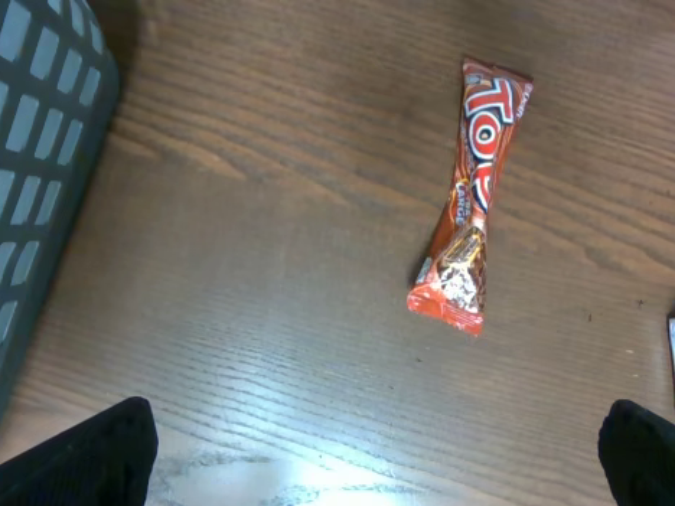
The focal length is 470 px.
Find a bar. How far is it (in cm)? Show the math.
Pixel: (470, 202)
Edges: (442, 319), (502, 68)
Apparent span = √((502 - 442)² + (319 - 68)²) = 258 px
Actual span ≈ 17.4 cm
Depth = focal length × actual span / apparent span = 470 × 17.4 / 258 = 31.7 cm
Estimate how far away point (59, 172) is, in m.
0.266
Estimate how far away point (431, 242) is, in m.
0.321
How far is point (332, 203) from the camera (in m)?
0.323
